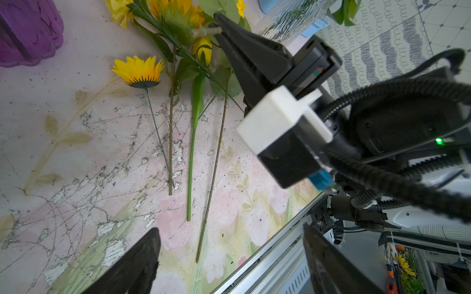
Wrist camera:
Prompt: What offset, measured in the gripper's frame, separates the fingertips from the small sunflower at (139,74)? Answer in a sentence.
Response: Go 12.6cm to the left, 6.5cm up and 17.9cm forward.

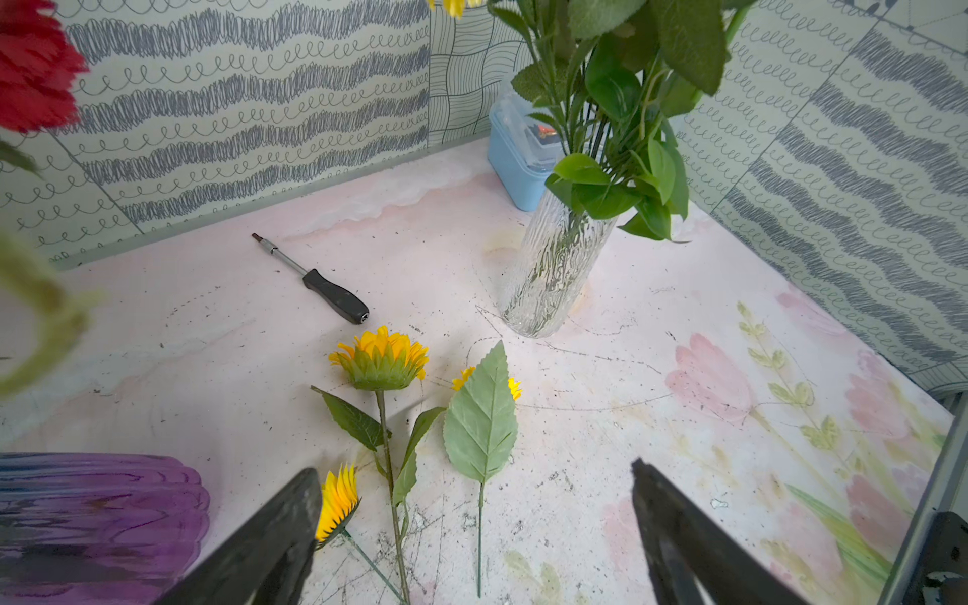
Prompt: What offset, measured in the gripper's frame, separates the fingertips from the purple vase? Answer in a sentence.
Response: Go 21.8cm to the left, 11.0cm down and 5.9cm forward.

